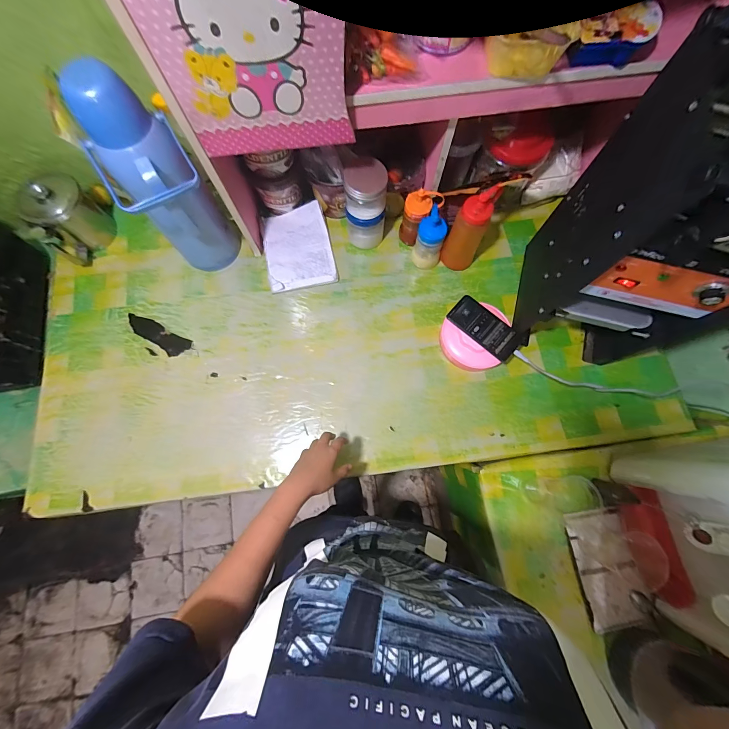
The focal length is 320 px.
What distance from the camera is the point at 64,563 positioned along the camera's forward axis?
135.9 centimetres

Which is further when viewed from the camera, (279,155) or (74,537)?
(74,537)

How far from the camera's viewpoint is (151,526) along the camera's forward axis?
135.0cm

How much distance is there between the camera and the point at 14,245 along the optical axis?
753 millimetres

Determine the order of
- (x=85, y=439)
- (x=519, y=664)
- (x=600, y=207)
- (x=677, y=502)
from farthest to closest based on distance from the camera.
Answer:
(x=85, y=439)
(x=677, y=502)
(x=600, y=207)
(x=519, y=664)

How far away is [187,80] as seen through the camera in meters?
0.42

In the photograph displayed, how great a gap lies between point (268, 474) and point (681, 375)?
1010 mm

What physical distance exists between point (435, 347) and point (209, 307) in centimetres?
54.2

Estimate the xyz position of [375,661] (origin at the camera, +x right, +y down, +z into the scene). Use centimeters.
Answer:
(0.7, 17.7, 19.1)

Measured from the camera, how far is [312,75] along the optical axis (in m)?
0.43

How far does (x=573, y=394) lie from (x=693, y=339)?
359 mm

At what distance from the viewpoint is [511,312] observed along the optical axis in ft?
2.45

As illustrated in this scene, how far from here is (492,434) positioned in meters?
0.68

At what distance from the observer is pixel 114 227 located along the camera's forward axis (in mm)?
854

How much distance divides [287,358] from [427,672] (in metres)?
0.61

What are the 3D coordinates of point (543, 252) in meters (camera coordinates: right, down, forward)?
(0.374, -0.233, 0.668)

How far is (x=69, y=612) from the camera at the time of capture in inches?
50.72

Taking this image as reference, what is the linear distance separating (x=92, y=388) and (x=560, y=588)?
3.496ft

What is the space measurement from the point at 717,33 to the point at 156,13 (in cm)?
62.8

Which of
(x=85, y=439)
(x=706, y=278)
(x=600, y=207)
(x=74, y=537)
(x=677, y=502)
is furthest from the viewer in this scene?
(x=74, y=537)

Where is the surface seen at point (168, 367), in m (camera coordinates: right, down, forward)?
(-0.436, 0.006, 0.716)

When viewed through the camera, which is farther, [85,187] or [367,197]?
[85,187]

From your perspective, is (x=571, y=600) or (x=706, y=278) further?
(x=571, y=600)
